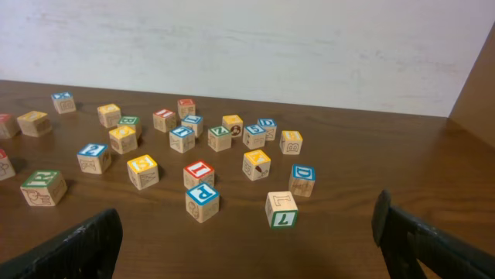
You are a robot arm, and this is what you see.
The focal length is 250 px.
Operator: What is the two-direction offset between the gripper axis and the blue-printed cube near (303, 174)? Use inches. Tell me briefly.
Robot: The gripper should go 3.1 in right and 4.6 in down.
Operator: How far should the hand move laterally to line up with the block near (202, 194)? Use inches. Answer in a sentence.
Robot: To be in line with the block near (202, 194), the fingertips should slide 2.0 in left.
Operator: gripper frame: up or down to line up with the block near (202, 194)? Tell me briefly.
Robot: You'd move down.
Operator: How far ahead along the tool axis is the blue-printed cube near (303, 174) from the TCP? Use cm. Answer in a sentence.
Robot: The approach-axis offset between the TCP and the blue-printed cube near (303, 174) is 22.1 cm.
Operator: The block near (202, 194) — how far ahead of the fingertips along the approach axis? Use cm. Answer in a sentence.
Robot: For the fingertips to be even with the block near (202, 194), the arm must advance 16.7 cm.
